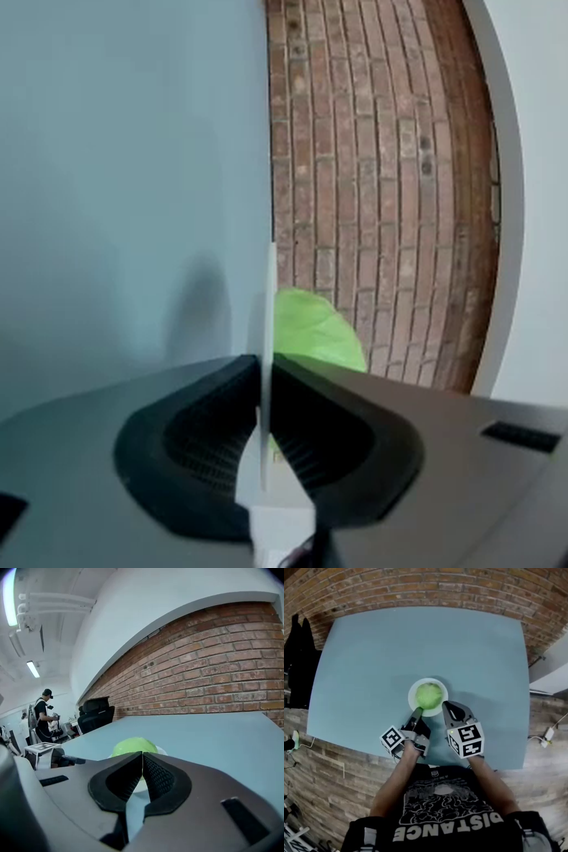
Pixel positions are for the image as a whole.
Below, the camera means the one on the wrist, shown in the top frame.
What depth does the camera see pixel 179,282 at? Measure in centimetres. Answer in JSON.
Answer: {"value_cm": 15.9}
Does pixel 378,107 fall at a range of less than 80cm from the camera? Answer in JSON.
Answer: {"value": true}
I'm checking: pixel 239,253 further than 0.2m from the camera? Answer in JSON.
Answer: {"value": true}
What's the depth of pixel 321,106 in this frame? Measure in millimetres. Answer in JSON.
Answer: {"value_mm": 534}
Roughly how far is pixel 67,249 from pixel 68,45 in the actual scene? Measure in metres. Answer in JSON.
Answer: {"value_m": 0.076}
